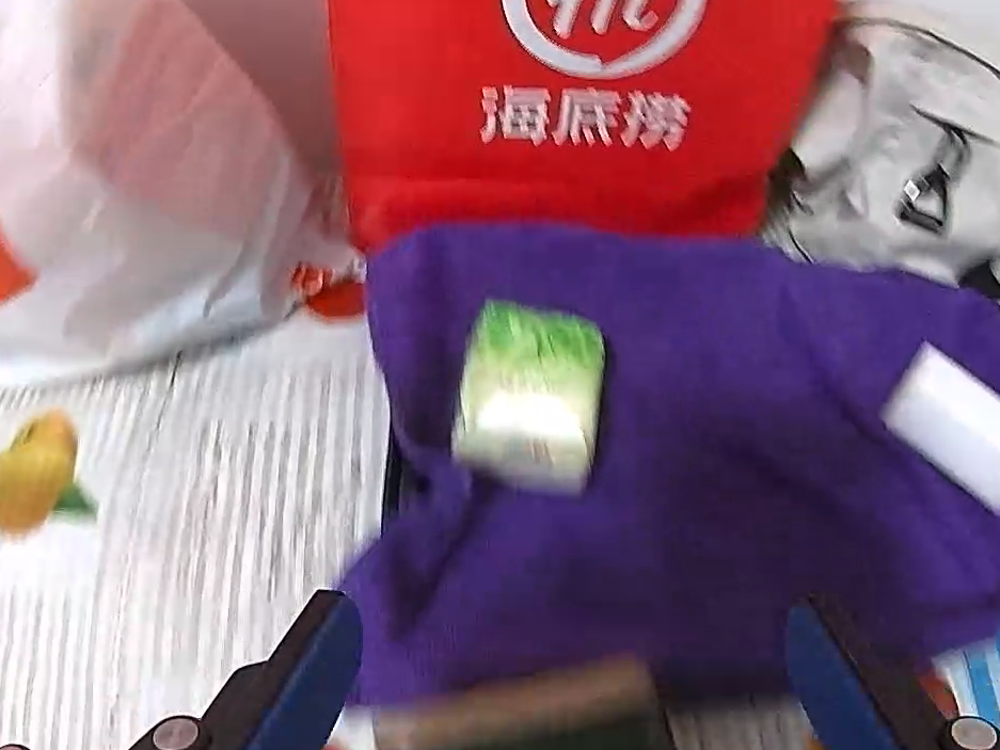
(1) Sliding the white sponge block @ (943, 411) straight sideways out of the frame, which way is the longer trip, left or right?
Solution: left
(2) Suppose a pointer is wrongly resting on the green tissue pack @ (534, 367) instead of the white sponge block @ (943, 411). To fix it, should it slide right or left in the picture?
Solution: right
